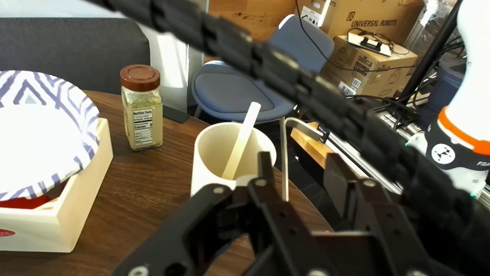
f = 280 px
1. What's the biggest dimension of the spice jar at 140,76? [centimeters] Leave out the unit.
11.1
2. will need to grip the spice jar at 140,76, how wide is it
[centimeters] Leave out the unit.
4.4
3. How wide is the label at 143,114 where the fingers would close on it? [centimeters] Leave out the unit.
2.2
